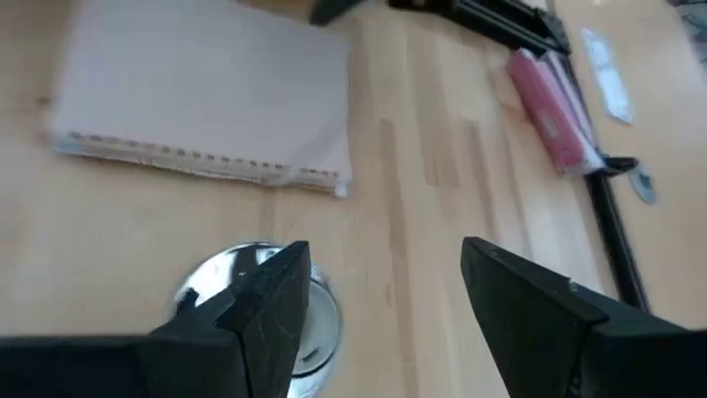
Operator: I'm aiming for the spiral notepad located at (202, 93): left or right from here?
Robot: Left
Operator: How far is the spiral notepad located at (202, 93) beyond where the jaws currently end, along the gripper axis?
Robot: 160 mm
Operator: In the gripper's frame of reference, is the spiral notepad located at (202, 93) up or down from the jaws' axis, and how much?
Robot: Up 37 mm
